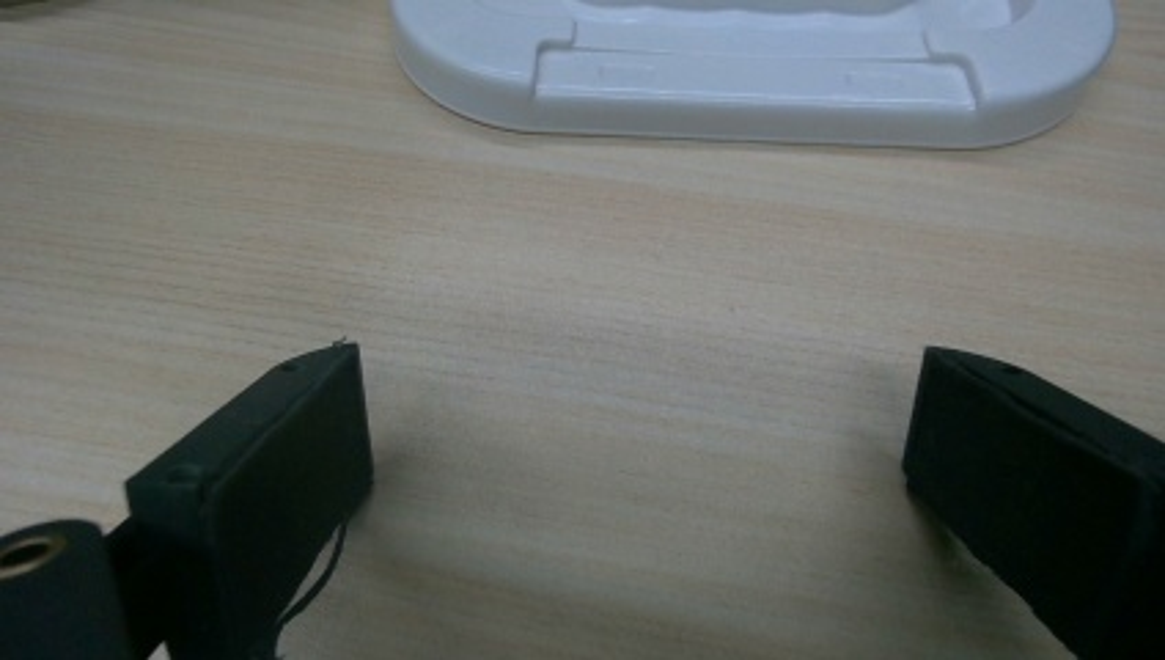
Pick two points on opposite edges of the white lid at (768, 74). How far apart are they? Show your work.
Real size ≈ 14.9 cm
Endpoints: (408, 74), (1092, 74)
Apparent size = 1092 - 408 = 684 px
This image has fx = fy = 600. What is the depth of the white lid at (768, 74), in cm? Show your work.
Depth = focal length · real size / apparent size = 600 · 14.9 / 684 = 13.1 cm
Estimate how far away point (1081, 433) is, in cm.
6.1
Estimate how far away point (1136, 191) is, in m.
0.127
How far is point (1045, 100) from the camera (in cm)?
12.5
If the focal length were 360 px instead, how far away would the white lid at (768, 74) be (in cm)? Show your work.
Depth = focal length · real size / apparent size = 360 · 14.9 / 684 = 7.8 cm
